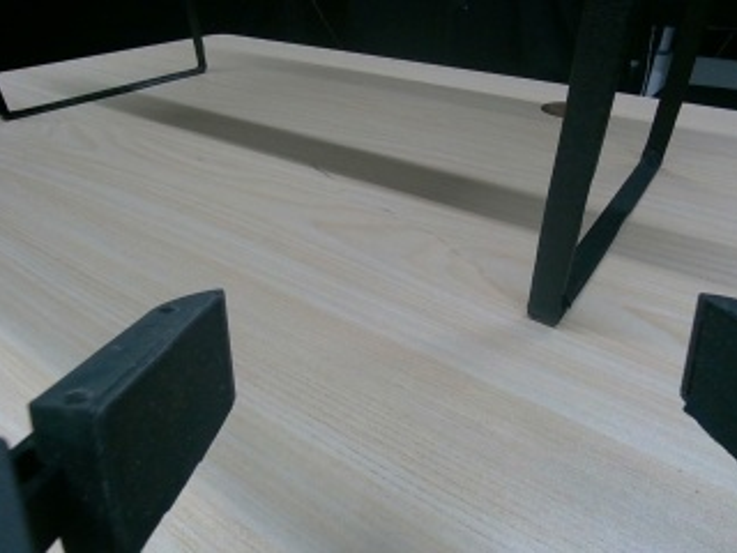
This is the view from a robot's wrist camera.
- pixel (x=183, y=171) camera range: 25 cm.
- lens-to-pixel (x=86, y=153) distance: 27 cm.
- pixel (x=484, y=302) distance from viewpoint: 16 cm.
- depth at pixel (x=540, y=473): 11 cm.
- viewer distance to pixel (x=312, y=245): 19 cm.
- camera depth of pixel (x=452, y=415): 12 cm.
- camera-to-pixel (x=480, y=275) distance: 17 cm.
